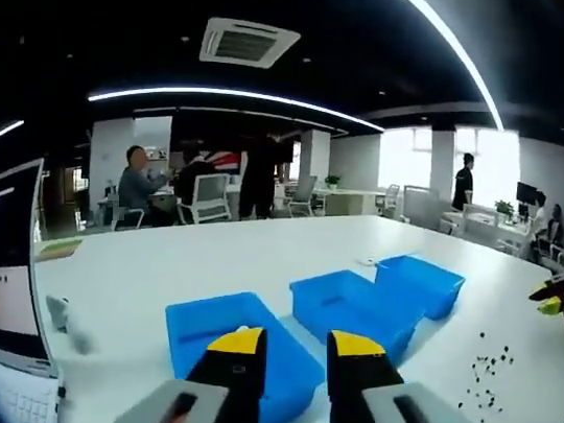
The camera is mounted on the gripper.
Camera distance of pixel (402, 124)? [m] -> 4.459
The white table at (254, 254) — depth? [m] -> 0.584
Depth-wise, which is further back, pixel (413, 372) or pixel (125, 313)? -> pixel (125, 313)
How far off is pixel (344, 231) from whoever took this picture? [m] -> 0.880
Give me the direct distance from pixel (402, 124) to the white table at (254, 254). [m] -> 5.379
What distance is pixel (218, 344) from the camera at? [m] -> 0.085
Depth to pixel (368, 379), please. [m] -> 0.058
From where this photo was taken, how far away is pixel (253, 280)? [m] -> 0.432
